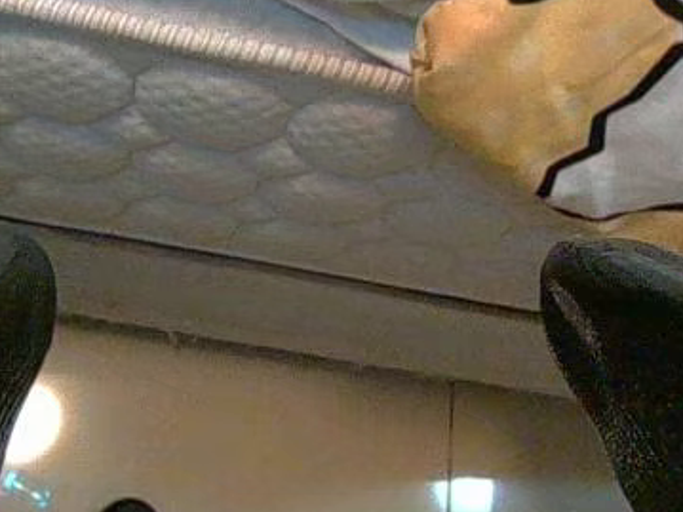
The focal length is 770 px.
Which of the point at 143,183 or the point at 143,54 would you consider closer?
the point at 143,54

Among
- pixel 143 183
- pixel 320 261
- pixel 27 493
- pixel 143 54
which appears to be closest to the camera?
pixel 143 54

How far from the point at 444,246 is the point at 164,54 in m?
0.202

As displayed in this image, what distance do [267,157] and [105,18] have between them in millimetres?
104

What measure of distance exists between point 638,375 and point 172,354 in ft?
2.120

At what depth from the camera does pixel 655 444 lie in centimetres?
8.6

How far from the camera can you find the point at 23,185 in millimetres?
404

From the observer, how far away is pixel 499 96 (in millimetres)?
275

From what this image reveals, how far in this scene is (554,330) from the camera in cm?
10.7

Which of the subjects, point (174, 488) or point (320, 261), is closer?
point (320, 261)

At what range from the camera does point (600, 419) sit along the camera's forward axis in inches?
3.88

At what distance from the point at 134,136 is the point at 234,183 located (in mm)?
59

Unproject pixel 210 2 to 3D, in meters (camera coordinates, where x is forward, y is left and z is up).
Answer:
(0.282, 0.050, 0.096)

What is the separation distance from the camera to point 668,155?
1.001 ft

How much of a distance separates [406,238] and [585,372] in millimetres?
331

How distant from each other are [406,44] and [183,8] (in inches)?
3.36

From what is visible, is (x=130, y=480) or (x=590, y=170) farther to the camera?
(x=130, y=480)

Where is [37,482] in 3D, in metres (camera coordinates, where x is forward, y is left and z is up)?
(0.649, 0.260, -0.194)

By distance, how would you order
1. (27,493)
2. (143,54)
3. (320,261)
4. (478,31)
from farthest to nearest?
(27,493) > (320,261) > (143,54) > (478,31)

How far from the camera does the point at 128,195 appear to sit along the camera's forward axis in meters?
0.406

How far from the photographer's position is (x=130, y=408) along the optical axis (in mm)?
682

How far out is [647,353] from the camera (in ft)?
0.278

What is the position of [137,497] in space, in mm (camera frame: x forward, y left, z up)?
(668, 177, -208)
